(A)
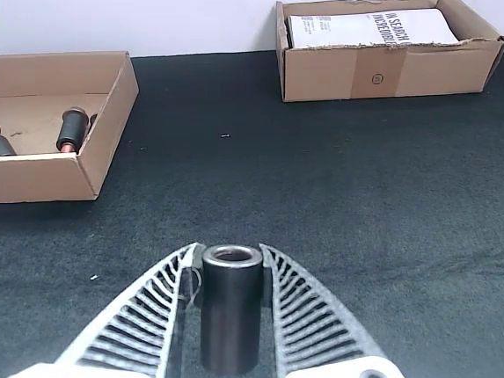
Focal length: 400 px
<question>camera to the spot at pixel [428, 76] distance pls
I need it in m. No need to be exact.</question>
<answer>0.37</answer>
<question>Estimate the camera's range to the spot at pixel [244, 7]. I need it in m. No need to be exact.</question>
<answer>0.43</answer>
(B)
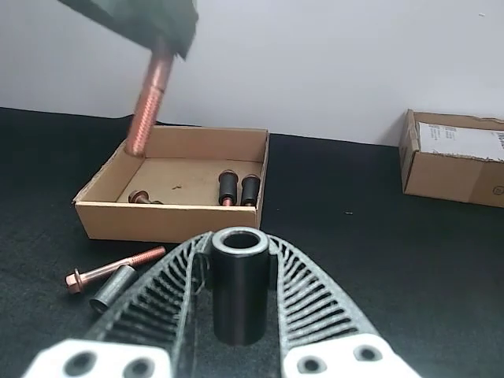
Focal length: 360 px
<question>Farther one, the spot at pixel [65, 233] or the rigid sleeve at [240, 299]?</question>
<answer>spot at pixel [65, 233]</answer>
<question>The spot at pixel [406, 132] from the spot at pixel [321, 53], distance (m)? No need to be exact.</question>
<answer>0.14</answer>
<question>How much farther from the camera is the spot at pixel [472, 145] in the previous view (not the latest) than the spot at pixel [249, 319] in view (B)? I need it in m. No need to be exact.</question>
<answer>0.20</answer>
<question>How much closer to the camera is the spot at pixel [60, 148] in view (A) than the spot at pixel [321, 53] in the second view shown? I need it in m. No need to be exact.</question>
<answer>0.10</answer>
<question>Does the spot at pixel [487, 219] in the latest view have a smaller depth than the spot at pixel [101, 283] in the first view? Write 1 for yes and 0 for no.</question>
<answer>0</answer>
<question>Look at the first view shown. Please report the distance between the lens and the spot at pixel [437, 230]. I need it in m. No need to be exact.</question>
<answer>0.26</answer>
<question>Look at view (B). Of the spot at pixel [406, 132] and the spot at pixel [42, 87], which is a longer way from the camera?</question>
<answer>spot at pixel [42, 87]</answer>
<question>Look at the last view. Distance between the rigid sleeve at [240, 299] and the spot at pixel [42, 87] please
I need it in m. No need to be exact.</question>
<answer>0.58</answer>
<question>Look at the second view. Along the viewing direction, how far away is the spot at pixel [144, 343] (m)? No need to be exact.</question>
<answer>0.09</answer>
